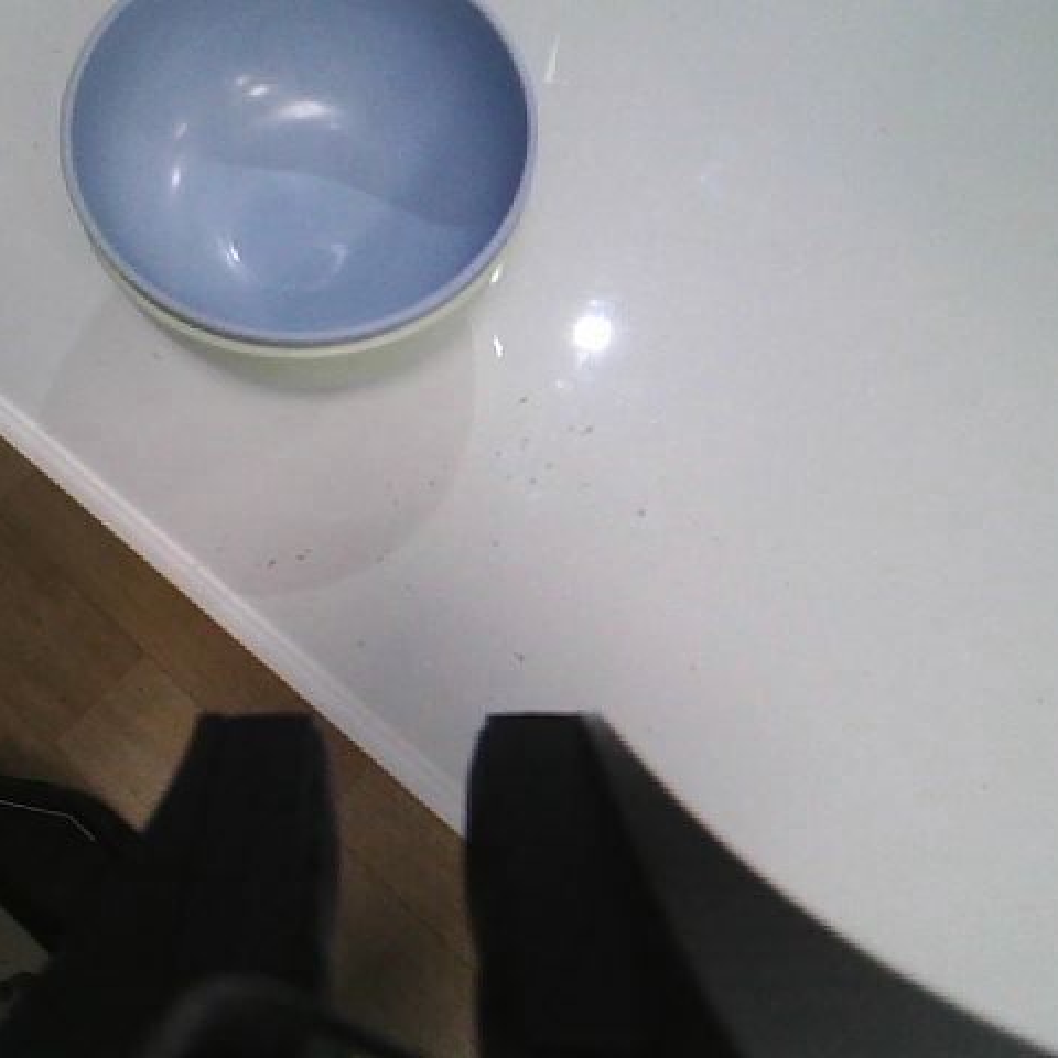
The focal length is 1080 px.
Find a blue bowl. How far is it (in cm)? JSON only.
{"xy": [298, 170], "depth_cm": 37.6}
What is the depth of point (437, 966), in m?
1.051
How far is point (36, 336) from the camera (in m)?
0.376
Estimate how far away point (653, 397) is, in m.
0.365
